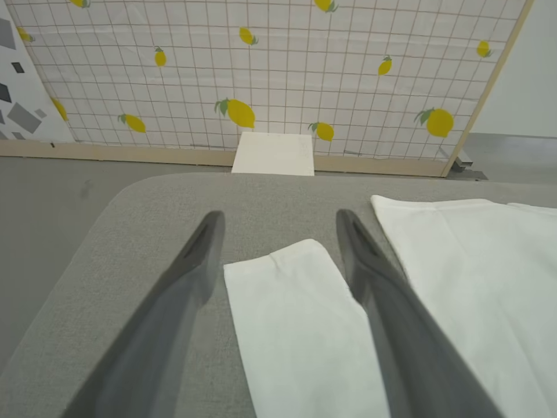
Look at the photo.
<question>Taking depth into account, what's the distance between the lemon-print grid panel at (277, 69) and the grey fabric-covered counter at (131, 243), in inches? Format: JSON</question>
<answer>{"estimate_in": 24.2}</answer>
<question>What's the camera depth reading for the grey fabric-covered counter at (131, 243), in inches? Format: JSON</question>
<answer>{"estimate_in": 12.8}</answer>
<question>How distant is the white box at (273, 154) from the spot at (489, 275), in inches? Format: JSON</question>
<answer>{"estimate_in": 24.1}</answer>
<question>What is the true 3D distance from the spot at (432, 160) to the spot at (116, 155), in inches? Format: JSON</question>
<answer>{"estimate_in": 42.1}</answer>
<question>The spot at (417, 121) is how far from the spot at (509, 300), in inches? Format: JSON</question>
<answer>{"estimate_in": 27.4}</answer>
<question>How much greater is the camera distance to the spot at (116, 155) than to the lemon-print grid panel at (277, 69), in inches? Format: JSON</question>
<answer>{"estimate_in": 8.7}</answer>
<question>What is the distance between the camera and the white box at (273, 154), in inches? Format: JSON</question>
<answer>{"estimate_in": 31.9}</answer>
